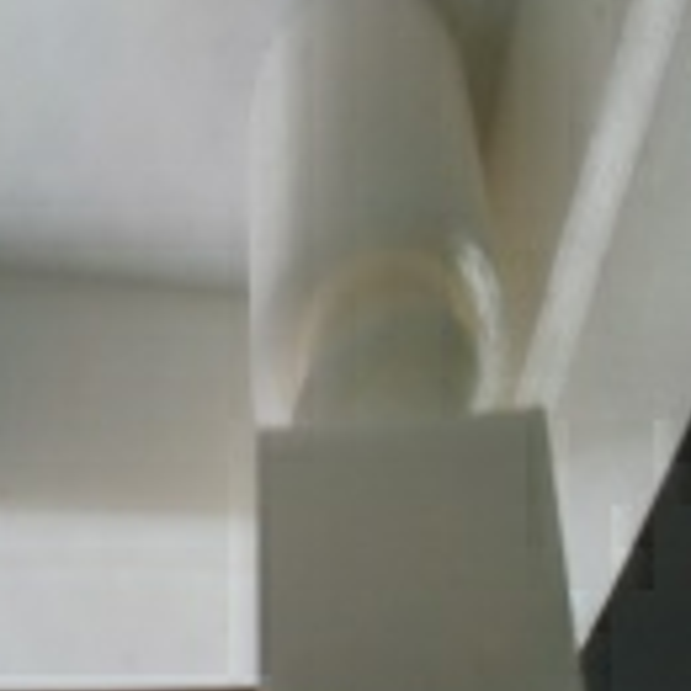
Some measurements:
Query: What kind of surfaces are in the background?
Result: Plain, pale, flat surfaces
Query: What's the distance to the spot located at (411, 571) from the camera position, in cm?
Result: 8.4
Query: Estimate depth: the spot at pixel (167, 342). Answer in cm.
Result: 13.0
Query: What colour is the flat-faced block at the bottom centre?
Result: Grey
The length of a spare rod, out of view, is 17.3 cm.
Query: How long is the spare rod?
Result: The spare rod is 17.3 cm long.
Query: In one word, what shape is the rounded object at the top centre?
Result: Cylindrical
